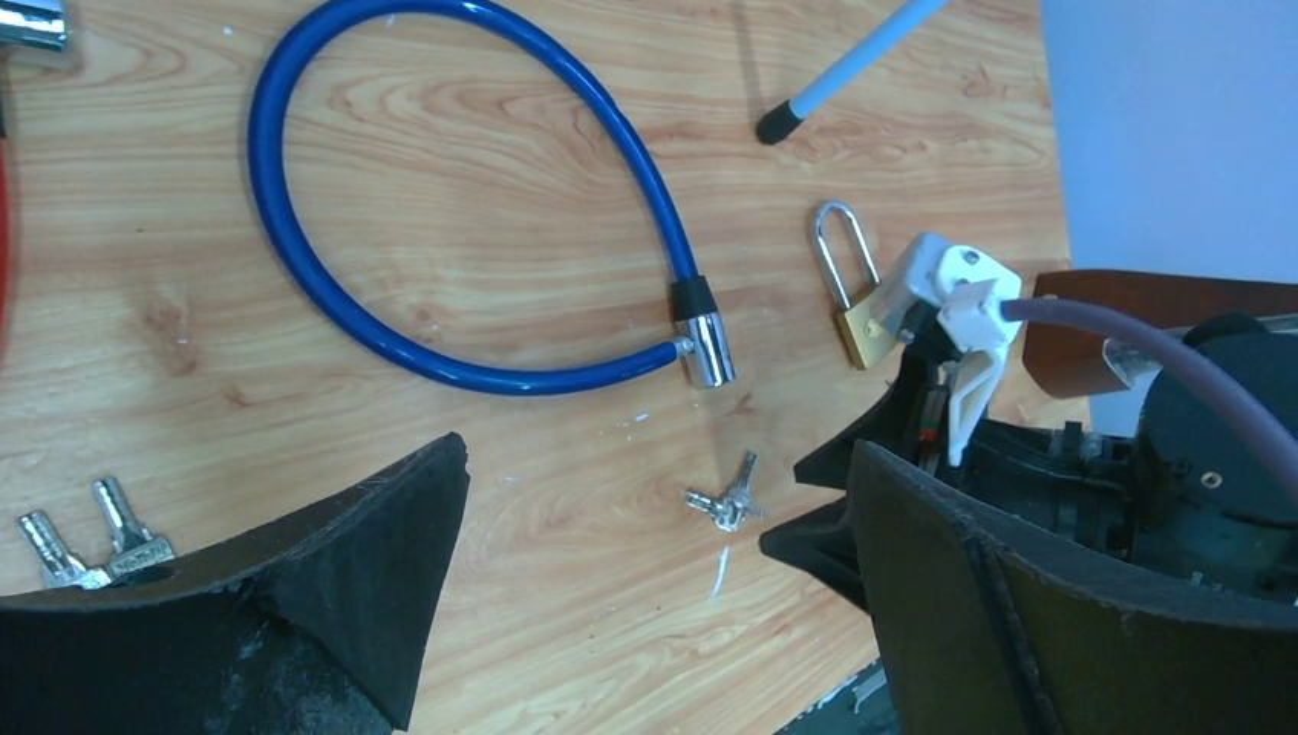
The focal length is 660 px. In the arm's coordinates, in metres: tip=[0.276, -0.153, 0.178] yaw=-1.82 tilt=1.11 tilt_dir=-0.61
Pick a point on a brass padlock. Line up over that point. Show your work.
Brass padlock: pixel (853, 333)
Where the gripper would land: (426, 446)
Offset right in the image: about 0.278 m
Offset up in the image: about 0.079 m
Image right, in the arm's axes = (cos(yaw), sin(yaw)) = (cos(-1.82), sin(-1.82)) = (-0.247, -0.969)
Image up, in the arm's axes = (-sin(yaw), cos(yaw)) = (0.969, -0.247)
Move = offset right * image right + offset up * image up = 0.278 * (-0.247, -0.969) + 0.079 * (0.969, -0.247) = (0.008, -0.289) m
New position = tip + move = (0.276, -0.153) + (0.008, -0.289) = (0.284, -0.442) m
Length of the move = sqrt(0.008^2 + (-0.289)^2) = 0.289 m
Already lined up (within 0.02 m)? 0.289 >= 0.02, so no
